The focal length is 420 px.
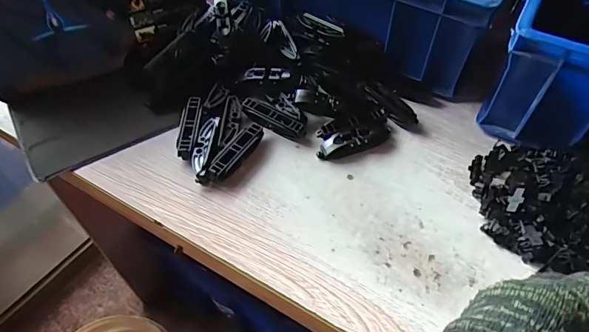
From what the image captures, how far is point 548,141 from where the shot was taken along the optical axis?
0.427 m

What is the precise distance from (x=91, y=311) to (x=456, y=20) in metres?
1.070

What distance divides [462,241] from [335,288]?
5.01 inches

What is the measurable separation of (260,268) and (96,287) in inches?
36.14

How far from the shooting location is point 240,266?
371 mm

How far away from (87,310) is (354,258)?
949mm

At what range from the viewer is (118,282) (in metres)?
1.131

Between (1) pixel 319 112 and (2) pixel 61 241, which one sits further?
(2) pixel 61 241

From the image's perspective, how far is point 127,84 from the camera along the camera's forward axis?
516 millimetres

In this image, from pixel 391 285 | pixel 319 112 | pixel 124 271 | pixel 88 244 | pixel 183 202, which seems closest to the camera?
pixel 391 285

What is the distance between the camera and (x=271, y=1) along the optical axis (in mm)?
533

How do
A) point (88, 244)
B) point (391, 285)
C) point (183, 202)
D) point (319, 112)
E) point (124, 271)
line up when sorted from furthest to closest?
point (88, 244) > point (124, 271) > point (319, 112) > point (183, 202) > point (391, 285)

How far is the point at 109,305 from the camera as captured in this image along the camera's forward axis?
1095 millimetres

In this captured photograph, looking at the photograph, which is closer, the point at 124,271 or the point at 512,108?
the point at 512,108

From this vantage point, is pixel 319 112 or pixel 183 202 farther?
pixel 319 112

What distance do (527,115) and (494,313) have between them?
0.230m

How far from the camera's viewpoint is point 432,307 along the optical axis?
34.9 cm

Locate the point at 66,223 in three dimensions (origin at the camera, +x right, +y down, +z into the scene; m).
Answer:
(-0.645, 0.162, 1.192)

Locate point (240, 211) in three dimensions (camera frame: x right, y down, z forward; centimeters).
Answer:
(-5.2, 4.3, 40.1)

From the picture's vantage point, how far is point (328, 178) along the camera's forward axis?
1.406 ft

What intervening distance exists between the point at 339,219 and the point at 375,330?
0.341 ft

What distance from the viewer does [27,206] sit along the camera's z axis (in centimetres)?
108.8

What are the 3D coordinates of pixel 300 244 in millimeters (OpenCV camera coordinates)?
(5, 71, 383)
